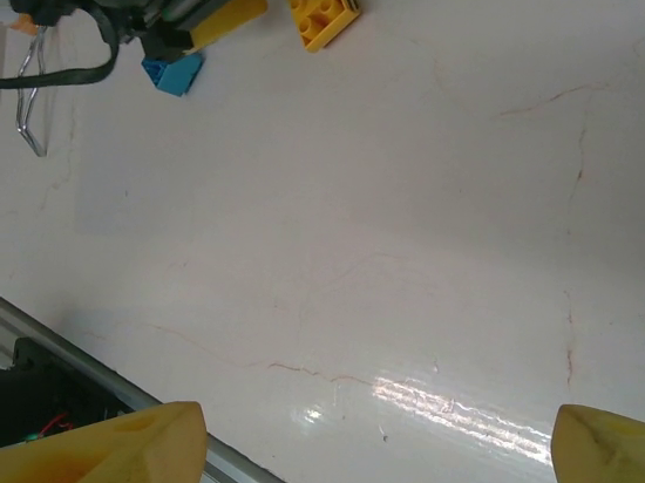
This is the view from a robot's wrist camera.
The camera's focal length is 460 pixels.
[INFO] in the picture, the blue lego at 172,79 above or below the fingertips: above
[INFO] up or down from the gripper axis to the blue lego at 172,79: up
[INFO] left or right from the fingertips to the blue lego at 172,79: left
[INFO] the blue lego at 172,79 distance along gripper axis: 268 millimetres
